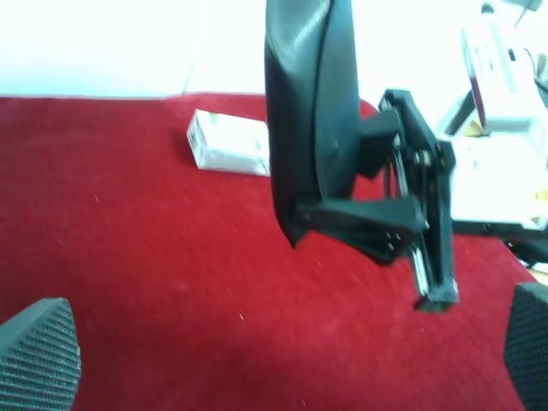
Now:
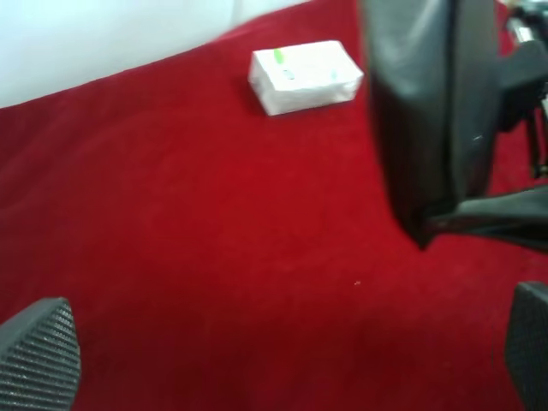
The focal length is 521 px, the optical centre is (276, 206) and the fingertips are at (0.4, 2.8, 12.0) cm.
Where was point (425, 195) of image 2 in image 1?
[298, 187]
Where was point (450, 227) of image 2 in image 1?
[313, 222]
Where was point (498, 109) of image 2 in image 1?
[357, 149]
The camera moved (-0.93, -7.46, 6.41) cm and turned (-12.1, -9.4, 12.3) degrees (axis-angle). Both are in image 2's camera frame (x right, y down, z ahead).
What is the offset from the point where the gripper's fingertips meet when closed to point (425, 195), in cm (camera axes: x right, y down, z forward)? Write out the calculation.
In image 1: (298, 187)
Lens distortion: small
Without the rotation = (298, 187) rotated by (12.1, 9.4, -12.3) degrees = (370, 59)
Shift in y = 59 - 195 = -136 px
Pixels from centre = 59 - 206 = -147 px
Depth = (focal length · move down - pixels from centre · move ahead) / shift = (521 · (-7.46) - (-147) · 6.41) / (-136) = (-3886.66 - (-942.27)) / (-136) = -2944.39 / (-136) = 21.6 cm
Right of the camera = (x - centre x) · depth / focal length = (425 - 276) · 21.6 / 521 = 6.2 cm
Down from the camera = (y - centre y) · depth / focal length = (195 - 206) · 21.6 / 521 = -0.5 cm
From the fingertips = (right, down, depth) - fingertips = (6.2, -0.5, 21.6) - (0.4, 2.8, 12.0) = (5.8, -3.3, 9.6) cm
Between the fingers? no
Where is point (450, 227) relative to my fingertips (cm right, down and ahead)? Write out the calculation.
In image 1: (313, 222)
Lens distortion: small
Without the rotation = (313, 222) rotated by (12.1, 9.4, -12.3) degrees = (392, 92)
Shift in y = 92 - 227 = -135 px
Pixels from centre = 92 - 206 = -114 px
Depth = (focal length · move down - pixels from centre · move ahead) / shift = (521 · (-7.46) - (-114) · 6.41) / (-135) = (-3886.66 - (-730.74)) / (-135) = -3155.92 / (-135) = 23.4 cm
Right of the camera = (x - centre x) · depth / focal length = (450 - 276) · 23.4 / 521 = 7.8 cm
Down from the camera = (y - centre y) · depth / focal length = (227 - 206) · 23.4 / 521 = 0.9 cm
From the fingertips = (right, down, depth) - fingertips = (7.8, 0.9, 23.4) - (0.4, 2.8, 12.0) = (7.4, -1.9, 11.4) cm
Between the fingers? no
